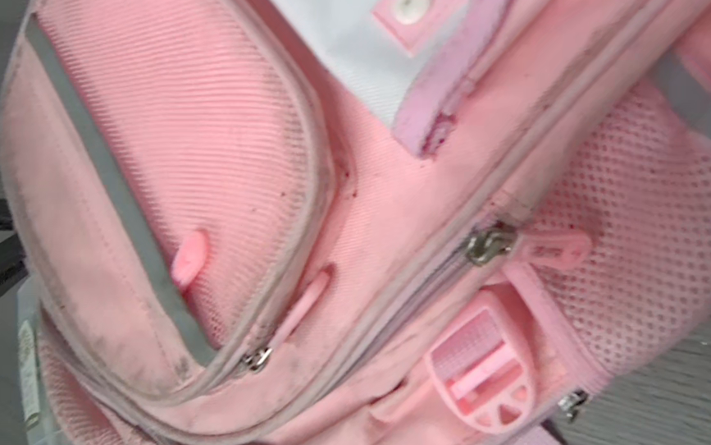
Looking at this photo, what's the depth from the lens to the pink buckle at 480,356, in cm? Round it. Around 18 cm
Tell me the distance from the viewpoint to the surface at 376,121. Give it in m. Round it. Around 0.17 m
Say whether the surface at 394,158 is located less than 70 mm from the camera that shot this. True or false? False
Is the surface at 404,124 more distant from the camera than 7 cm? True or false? True
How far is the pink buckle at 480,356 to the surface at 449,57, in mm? Around 91 mm
